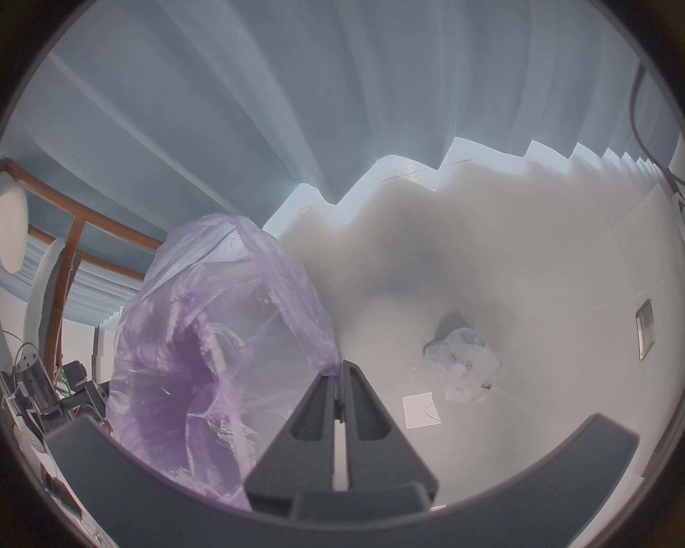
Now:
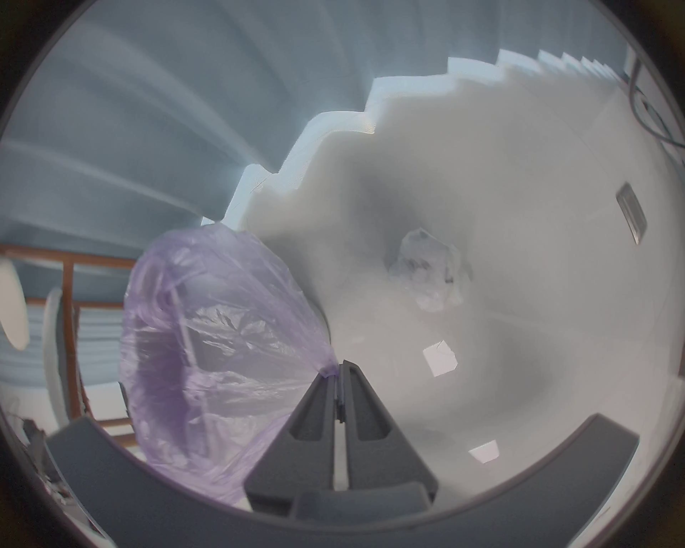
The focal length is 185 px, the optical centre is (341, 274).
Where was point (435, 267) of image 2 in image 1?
[477, 371]
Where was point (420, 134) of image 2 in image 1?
[487, 213]
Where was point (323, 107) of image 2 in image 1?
[397, 151]
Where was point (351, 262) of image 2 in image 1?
[387, 327]
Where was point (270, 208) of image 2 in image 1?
[314, 237]
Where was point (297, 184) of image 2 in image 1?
[350, 223]
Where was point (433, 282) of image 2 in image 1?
[469, 382]
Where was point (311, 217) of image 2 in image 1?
[357, 265]
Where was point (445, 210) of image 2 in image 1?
[493, 303]
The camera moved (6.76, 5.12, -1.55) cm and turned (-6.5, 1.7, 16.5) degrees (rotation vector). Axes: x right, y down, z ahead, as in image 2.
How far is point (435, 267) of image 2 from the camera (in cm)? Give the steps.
Same point in image 1: (477, 371)
Lens distortion: too large to triangulate
Depth ≈ 19.4 cm
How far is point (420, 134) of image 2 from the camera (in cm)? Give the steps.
Same point in image 1: (487, 213)
Lens distortion: too large to triangulate
Depth ≈ 29.1 cm
